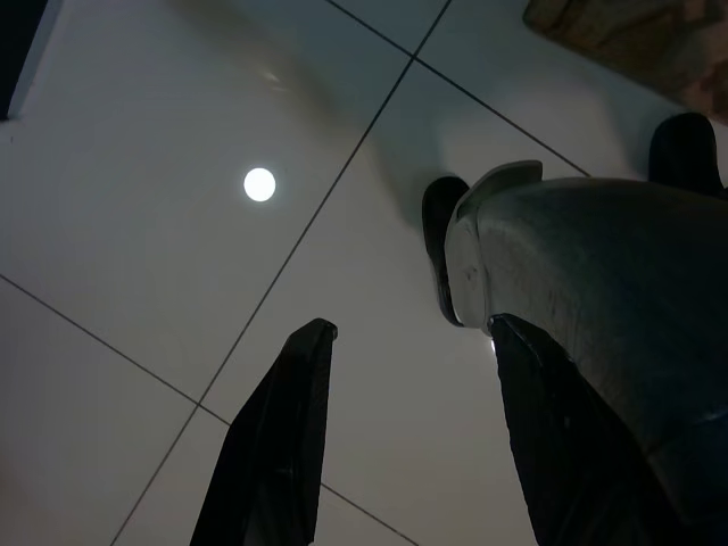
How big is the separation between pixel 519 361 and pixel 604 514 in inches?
1.28

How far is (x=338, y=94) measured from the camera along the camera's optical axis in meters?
0.579

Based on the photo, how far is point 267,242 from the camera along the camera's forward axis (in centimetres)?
62.5

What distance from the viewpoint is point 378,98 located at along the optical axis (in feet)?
1.888

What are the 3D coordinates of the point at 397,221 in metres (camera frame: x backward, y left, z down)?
(-0.604, -0.039, -0.062)

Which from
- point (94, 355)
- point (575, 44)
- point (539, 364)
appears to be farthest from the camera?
point (94, 355)

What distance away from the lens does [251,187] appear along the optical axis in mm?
612

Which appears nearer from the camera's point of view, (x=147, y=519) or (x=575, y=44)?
(x=575, y=44)

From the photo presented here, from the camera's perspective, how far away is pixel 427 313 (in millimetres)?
624

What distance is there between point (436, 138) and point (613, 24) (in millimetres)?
233

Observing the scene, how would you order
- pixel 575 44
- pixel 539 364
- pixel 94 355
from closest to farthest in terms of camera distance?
pixel 539 364, pixel 575 44, pixel 94 355

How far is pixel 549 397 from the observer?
0.077 m

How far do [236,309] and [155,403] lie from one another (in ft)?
0.679

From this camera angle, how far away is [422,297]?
62.0cm

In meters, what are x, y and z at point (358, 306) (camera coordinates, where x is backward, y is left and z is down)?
(-0.632, 0.012, 0.053)

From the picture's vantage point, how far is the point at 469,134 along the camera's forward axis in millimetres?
575

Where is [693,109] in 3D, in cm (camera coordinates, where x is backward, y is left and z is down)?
(-54.5, -39.1, -18.9)

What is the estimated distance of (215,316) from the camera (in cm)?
65.3

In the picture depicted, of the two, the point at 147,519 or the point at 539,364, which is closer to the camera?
the point at 539,364

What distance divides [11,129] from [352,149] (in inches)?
18.38

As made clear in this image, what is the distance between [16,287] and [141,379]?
0.226 meters

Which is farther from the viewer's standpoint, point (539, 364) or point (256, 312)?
point (256, 312)

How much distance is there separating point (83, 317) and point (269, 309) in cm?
28.4
